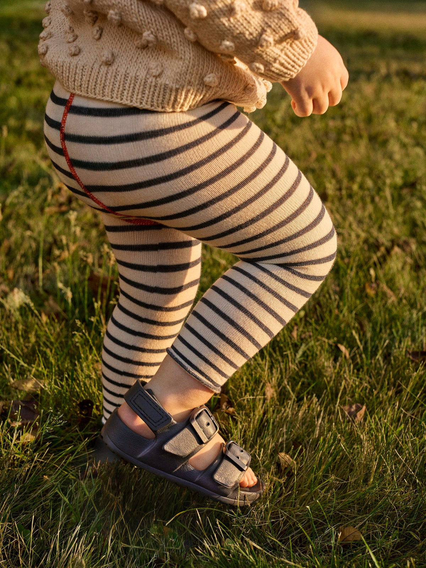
I'm wondering how far the sandal footbed located at x=169, y=476 is from the sweater cuff located at x=291, y=53.
Answer: approx. 351 millimetres
Looking at this photo, what's the depth of the sandal buckle located at x=198, y=427?
Answer: approx. 692 millimetres
So how far away from us is the navy sandal located at x=180, y=450 in this picture?
Answer: approx. 689 millimetres
depth of the sweater cuff located at x=291, y=53
Answer: approx. 621 millimetres
What's the range from the camera to the sandal footbed located at x=169, y=476?
Answer: approx. 704 millimetres
